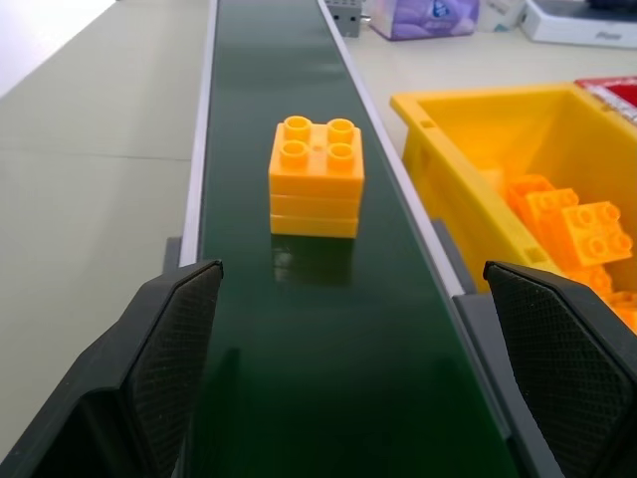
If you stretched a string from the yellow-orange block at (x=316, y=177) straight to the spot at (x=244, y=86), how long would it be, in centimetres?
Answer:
Roughly 12.0 cm
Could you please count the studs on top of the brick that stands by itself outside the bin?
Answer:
There are four studs on top of it.
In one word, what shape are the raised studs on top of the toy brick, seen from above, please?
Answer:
Round
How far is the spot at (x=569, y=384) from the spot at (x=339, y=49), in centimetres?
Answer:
Roughly 24.7 cm
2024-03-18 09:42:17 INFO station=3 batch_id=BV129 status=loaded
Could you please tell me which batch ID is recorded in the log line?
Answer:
BV129
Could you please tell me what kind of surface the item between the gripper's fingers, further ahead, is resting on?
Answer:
A dark green conveyor belt
